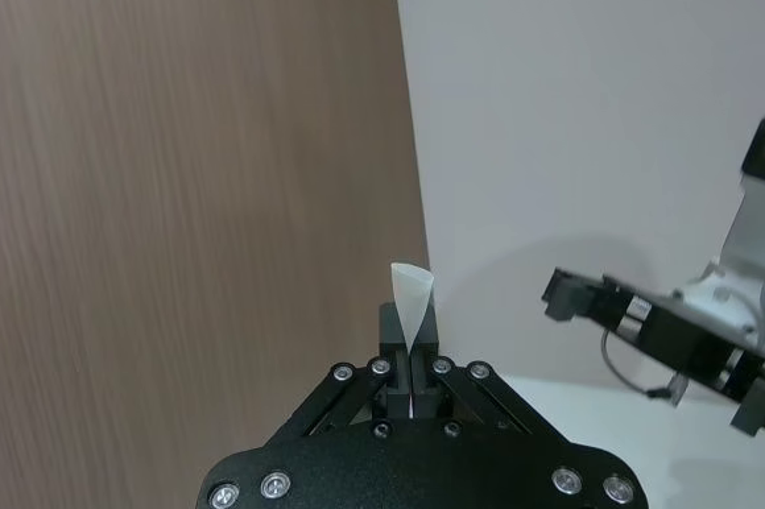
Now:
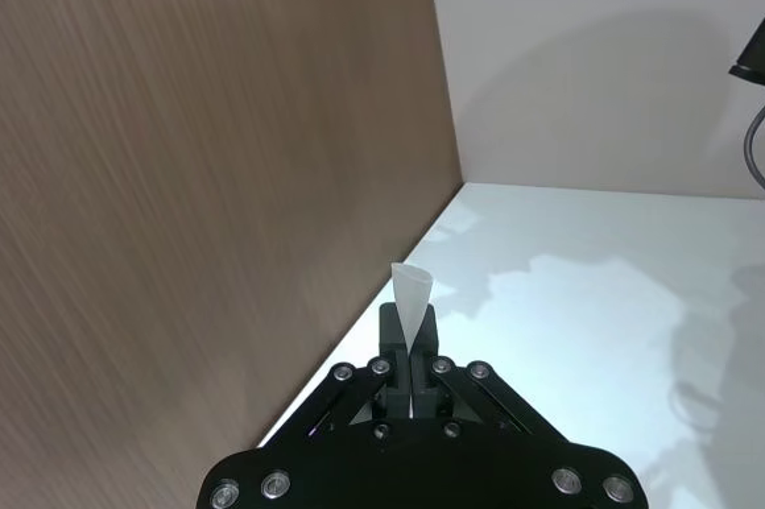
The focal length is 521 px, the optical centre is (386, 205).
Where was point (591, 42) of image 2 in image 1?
[546, 252]
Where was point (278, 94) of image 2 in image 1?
[292, 275]
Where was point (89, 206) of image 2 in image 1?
[142, 348]
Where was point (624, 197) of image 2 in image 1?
[582, 386]
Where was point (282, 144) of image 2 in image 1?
[289, 315]
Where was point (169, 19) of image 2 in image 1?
[224, 218]
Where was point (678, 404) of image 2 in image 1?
out of view
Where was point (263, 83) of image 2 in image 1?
[281, 266]
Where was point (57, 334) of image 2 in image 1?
[96, 449]
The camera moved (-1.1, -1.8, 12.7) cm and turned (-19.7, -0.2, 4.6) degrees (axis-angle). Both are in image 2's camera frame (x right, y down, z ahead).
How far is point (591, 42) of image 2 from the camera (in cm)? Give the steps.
In image 1: (546, 252)
Lens distortion: small
Without the rotation = (546, 252) rotated by (19.7, 0.2, -4.6) degrees = (549, 56)
Parallax in x = 549 - 591 = -42 px
Pixels from centre = 549 - 386 = 163 px
Depth = (focal length × move right - pixels from centre × move ahead) / parallax = (521 × (-1.1) - 163 × 12.7) / (-42) = (-573.1 - 2070.1) / (-42) = -2643.2 / (-42) = 62.9 cm
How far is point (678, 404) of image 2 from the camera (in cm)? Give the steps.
In image 1: out of view, so can't triangulate
Depth by eye ≈ 42.1 cm
